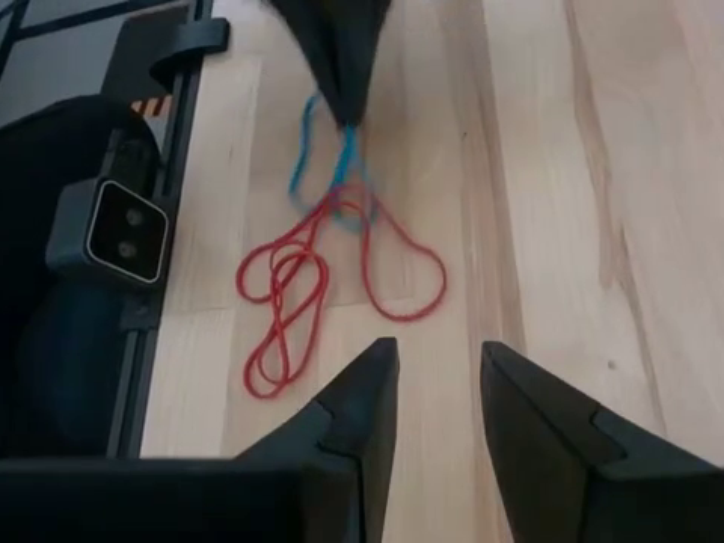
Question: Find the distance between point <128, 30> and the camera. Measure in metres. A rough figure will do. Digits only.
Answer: 1.81

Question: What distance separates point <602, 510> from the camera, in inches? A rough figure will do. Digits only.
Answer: 2

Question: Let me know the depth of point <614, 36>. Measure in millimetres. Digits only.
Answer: 240

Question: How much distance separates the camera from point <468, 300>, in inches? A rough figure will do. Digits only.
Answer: 8

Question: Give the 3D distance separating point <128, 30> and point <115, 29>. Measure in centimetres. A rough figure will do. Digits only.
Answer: 7

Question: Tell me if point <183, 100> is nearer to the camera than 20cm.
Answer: no

